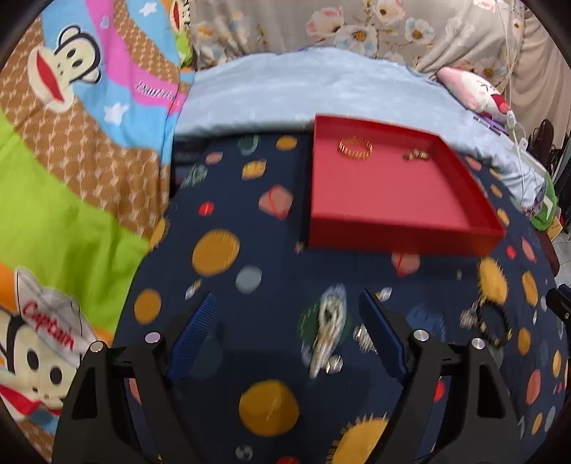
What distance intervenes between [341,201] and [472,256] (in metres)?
0.188

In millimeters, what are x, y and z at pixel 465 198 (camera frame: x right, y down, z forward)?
(267, -49, 242)

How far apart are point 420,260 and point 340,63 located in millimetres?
937

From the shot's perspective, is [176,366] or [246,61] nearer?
[176,366]

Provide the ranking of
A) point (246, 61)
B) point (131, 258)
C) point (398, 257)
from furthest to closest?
point (246, 61) > point (131, 258) > point (398, 257)

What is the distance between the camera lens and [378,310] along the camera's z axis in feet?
0.292

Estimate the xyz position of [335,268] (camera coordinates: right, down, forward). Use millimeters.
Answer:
(48, 35, 204)

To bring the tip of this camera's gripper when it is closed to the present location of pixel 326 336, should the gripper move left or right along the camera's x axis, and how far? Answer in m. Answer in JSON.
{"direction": "right", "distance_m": 0.032}

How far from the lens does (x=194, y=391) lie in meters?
0.133

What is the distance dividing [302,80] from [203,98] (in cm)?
28.5

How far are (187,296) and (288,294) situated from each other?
96 millimetres

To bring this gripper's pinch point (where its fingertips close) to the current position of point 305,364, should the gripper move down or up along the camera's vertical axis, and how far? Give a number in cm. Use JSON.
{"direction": "down", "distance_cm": 7.1}

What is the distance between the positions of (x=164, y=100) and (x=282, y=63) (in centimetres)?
58.1

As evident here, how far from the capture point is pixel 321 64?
2.337ft

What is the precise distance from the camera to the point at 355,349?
15.6 cm

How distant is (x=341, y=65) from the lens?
2.341 feet

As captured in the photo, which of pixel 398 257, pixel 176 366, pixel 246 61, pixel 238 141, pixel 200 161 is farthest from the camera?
pixel 246 61

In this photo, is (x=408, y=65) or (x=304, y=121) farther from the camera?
(x=408, y=65)

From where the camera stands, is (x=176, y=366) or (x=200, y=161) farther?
(x=200, y=161)

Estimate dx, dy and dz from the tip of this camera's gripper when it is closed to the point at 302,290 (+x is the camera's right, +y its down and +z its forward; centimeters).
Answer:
(1.5, 1.7, 6.2)

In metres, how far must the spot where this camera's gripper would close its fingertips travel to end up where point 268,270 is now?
0.078

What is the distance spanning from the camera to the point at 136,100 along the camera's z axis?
0.327m

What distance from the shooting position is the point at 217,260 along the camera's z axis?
0.702 feet

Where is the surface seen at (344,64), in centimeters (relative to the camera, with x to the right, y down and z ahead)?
(25.4, -72.5, 72.4)

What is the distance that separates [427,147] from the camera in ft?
1.073

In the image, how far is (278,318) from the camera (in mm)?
176

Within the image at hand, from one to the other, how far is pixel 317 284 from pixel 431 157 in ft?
1.116
